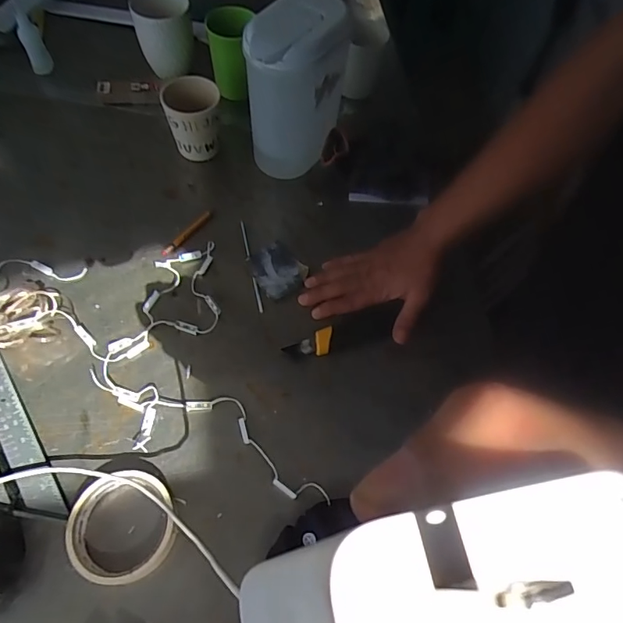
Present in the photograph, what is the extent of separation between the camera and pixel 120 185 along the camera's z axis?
0.64m

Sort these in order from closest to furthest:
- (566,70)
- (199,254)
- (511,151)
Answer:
(566,70) → (511,151) → (199,254)

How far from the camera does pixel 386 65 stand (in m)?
0.73

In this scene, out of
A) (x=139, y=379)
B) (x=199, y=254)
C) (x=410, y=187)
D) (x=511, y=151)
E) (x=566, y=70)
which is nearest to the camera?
(x=566, y=70)

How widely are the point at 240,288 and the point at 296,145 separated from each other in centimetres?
20.9

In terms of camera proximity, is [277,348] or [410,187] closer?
[277,348]

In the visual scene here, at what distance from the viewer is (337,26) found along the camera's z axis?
531 millimetres

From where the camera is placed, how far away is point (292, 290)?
0.57 metres

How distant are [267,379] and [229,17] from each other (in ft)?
1.76

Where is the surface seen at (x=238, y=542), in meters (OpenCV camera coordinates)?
(-0.068, 0.215, 0.437)

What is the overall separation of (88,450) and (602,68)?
1.846 ft

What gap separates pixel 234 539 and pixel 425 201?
47.9cm

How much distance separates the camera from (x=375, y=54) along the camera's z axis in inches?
27.51

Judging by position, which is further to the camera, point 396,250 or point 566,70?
point 396,250

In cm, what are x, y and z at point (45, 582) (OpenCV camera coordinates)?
(-23.4, 23.8, 41.4)

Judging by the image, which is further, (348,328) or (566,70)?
(348,328)

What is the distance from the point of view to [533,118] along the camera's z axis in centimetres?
39.6

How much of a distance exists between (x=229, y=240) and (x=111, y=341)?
0.19 meters

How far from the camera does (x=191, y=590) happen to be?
0.43 meters

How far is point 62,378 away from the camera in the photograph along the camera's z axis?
0.51 meters

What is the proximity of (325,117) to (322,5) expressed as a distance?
12.7 cm

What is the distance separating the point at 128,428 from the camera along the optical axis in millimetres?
484

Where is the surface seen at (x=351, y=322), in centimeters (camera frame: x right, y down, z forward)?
(4.7, 1.2, 55.2)
